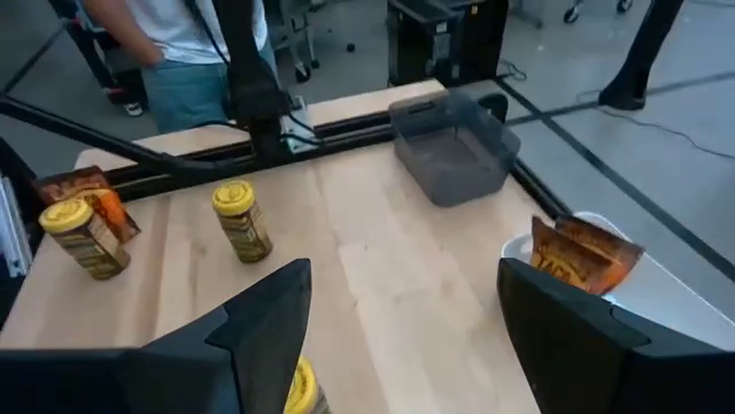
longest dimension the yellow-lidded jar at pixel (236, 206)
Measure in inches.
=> 4.4 inches
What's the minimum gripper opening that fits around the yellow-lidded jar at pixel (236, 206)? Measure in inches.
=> 1.9 inches
